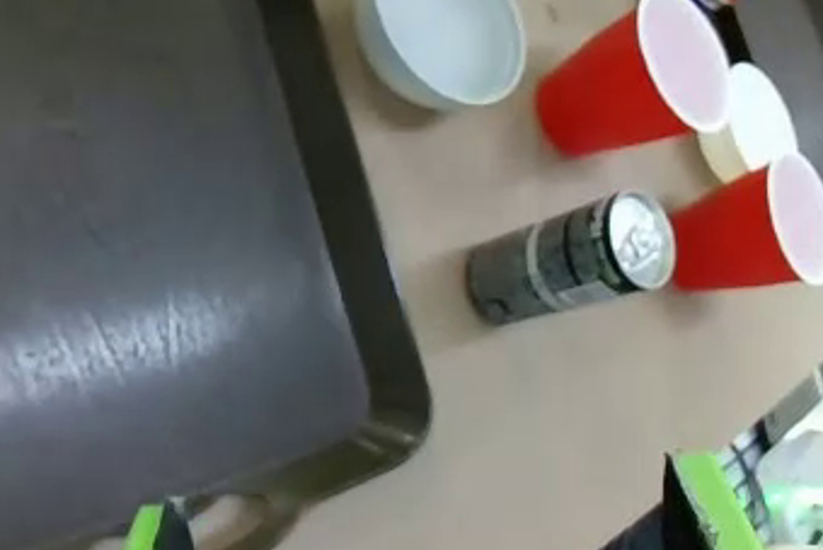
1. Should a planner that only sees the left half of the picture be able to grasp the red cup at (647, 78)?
No.
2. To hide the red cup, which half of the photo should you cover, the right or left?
Right.
